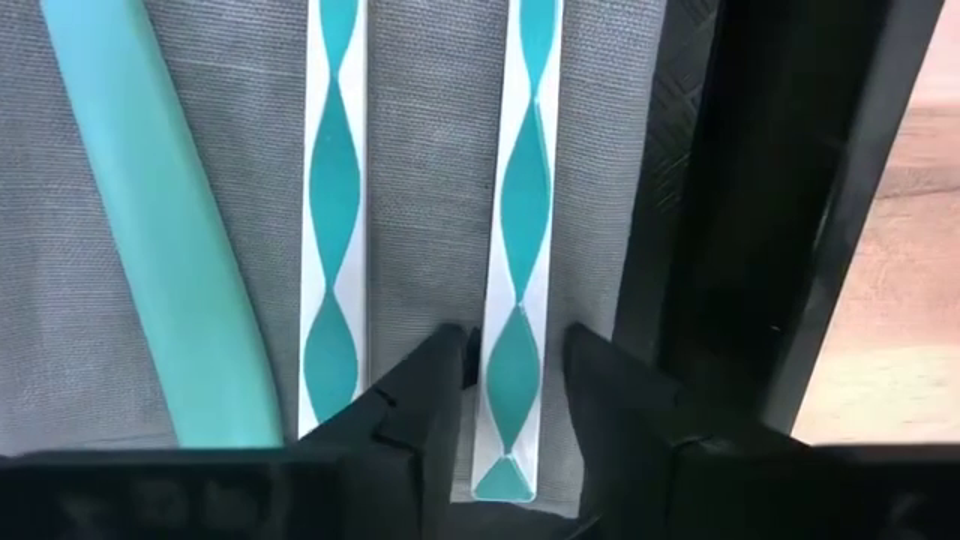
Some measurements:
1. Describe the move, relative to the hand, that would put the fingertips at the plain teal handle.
left by 7.0 cm, up by 3.3 cm, back by 1.1 cm
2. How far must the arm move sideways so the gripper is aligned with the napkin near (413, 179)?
left by 2.2 cm
